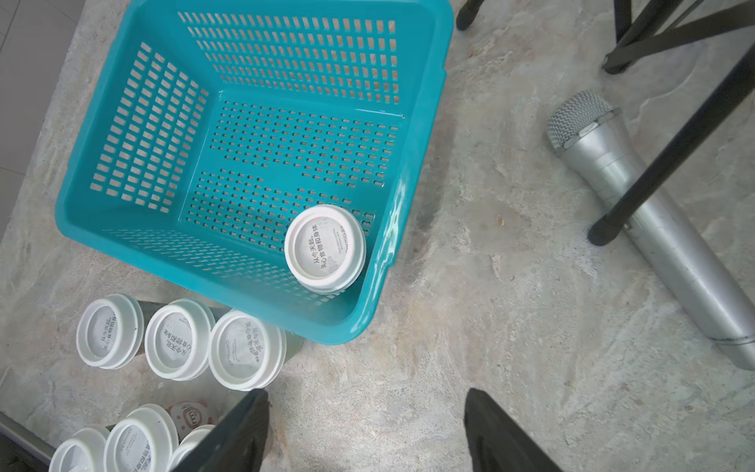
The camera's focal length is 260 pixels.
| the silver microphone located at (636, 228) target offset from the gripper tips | right: 22 cm; up: 1 cm; forward: 14 cm |
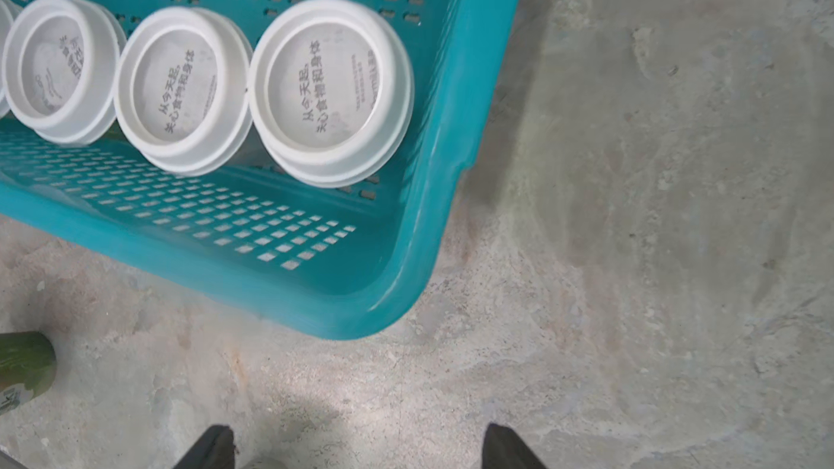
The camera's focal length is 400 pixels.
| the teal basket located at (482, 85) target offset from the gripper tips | right: 4 cm; up: 7 cm; forward: 7 cm |
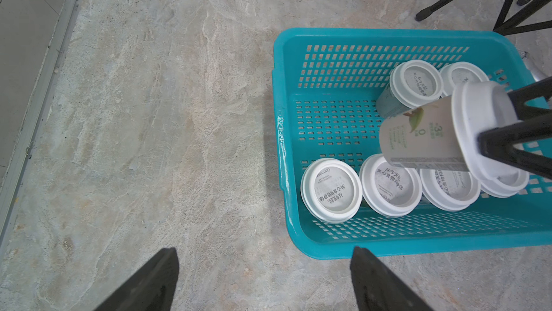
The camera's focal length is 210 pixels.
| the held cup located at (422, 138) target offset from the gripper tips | right: 13 cm; up: 0 cm; forward: 10 cm |
